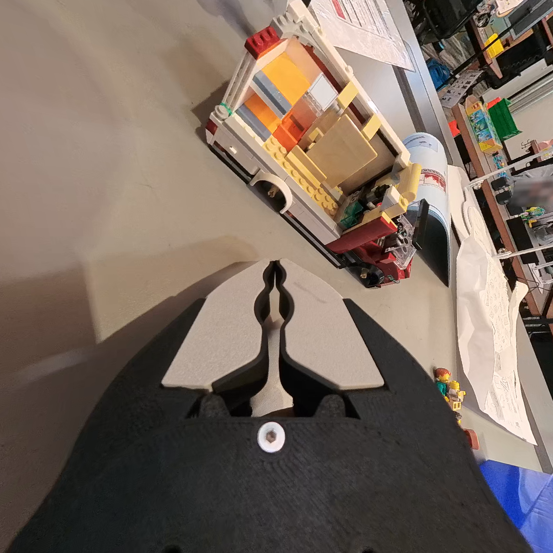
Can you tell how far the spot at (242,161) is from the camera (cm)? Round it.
15 cm

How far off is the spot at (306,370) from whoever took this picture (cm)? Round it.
7 cm

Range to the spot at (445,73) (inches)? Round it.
118 in

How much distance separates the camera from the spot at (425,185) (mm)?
236 mm

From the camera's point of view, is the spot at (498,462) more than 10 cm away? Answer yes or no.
yes

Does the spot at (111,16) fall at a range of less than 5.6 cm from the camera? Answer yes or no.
no

